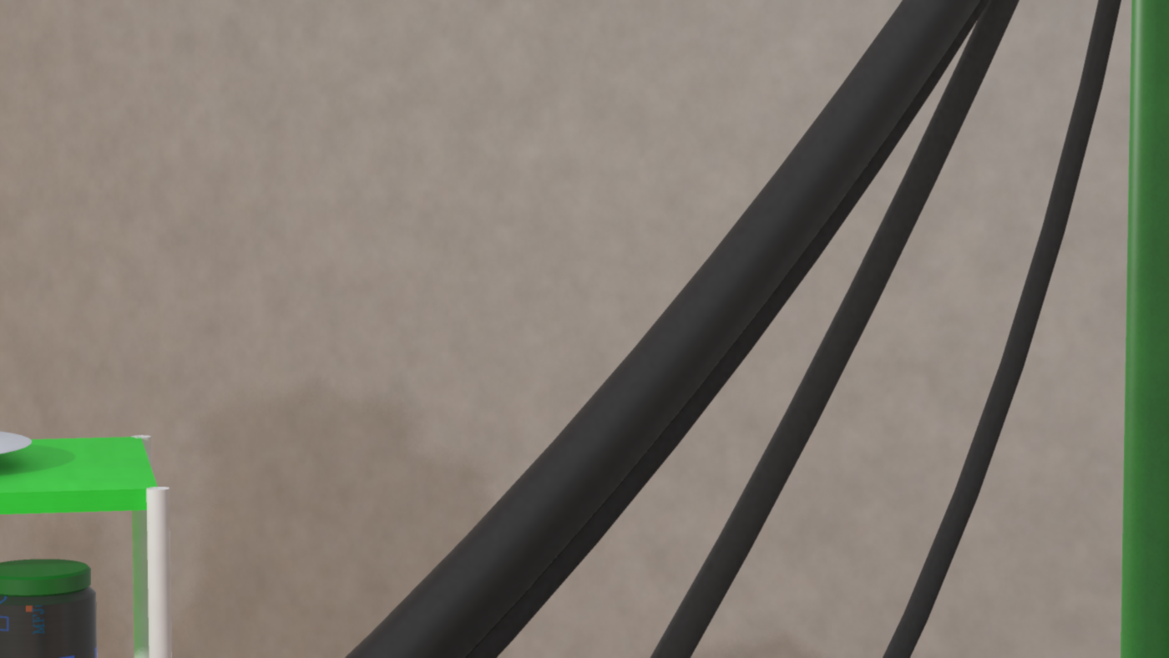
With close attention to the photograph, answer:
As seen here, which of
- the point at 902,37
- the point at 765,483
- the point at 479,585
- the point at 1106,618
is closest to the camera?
the point at 479,585

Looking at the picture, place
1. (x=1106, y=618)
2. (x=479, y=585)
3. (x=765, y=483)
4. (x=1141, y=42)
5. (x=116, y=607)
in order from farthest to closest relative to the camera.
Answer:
(x=116, y=607)
(x=1106, y=618)
(x=1141, y=42)
(x=765, y=483)
(x=479, y=585)

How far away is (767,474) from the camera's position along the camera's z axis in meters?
0.488

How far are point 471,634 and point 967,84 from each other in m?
0.182

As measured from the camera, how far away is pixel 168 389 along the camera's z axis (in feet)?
13.676

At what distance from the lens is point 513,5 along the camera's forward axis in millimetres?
3780

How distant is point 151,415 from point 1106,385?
1.483 metres

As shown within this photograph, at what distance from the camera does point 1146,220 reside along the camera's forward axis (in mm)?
628

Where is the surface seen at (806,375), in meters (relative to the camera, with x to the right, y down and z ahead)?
(0.038, 0.008, 0.503)

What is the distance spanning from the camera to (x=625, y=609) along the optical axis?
12.319 ft

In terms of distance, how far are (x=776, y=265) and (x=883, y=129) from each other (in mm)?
43

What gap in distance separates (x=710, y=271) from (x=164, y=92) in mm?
3723

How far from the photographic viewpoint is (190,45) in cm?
409.4

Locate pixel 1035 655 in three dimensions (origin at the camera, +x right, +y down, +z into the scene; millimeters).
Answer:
(532, 385, 3433)

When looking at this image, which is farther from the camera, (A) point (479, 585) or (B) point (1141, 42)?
(B) point (1141, 42)

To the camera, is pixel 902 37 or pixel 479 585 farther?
pixel 902 37

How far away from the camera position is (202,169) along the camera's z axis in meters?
4.100

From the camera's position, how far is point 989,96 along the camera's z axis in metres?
3.411

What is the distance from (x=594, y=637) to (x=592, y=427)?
336.7cm

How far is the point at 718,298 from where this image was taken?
1.531 feet

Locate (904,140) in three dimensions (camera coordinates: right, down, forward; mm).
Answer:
(382, -225, 3477)

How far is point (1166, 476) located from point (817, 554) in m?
2.973

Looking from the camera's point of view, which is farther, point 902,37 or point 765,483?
point 902,37
